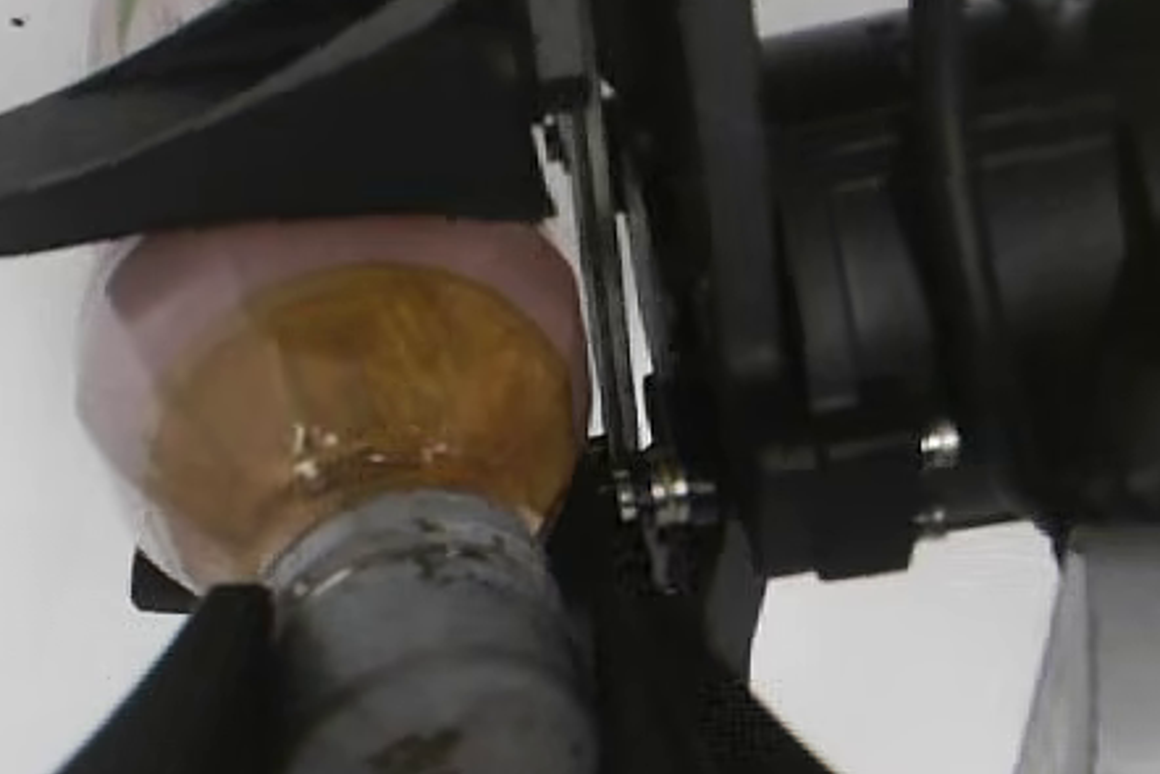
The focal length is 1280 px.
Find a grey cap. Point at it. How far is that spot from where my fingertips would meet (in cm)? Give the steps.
Where the fingertips would meet: pixel (439, 690), depth ≈ 12.1 cm
Grey cap: pixel (436, 717), depth ≈ 10.5 cm
Forward = object depth - fingertip depth = 10.5 - 12.1 = -1.6 cm
Right of the fingertips ≈ 0.0 cm
Down from the fingertips ≈ -0.1 cm
Distance = √(forward² + right² + down²) = √((-1.6)² + 0.0² + (-0.1)²) = 1.6 cm
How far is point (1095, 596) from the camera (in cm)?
10.1
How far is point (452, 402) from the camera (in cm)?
14.2
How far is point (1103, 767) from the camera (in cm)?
9.7
